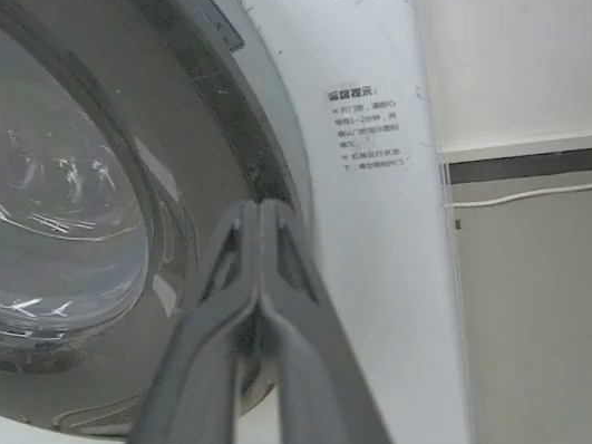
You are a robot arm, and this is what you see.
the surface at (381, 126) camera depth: 0.257 m
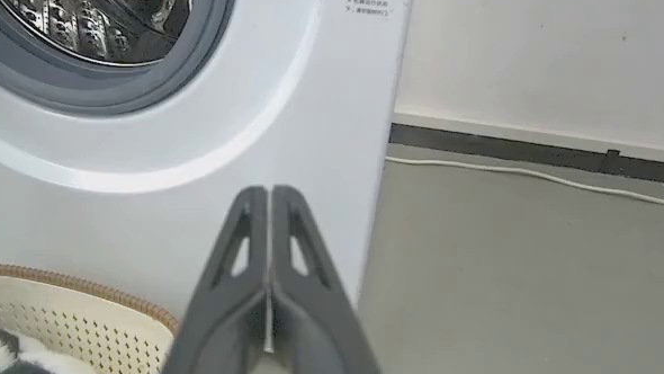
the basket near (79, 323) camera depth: 0.576 m
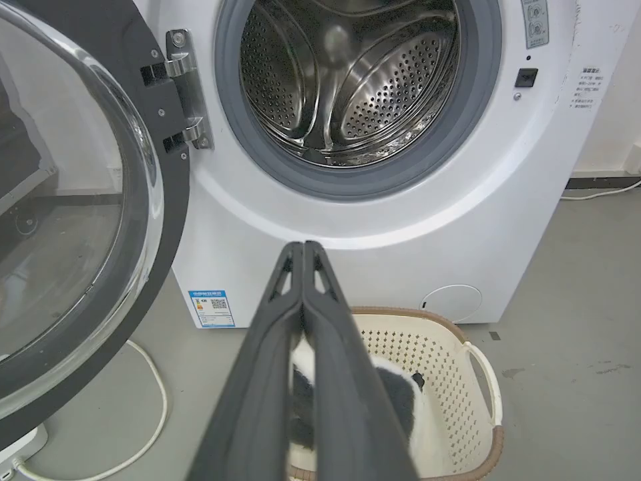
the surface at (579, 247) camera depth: 0.866 m
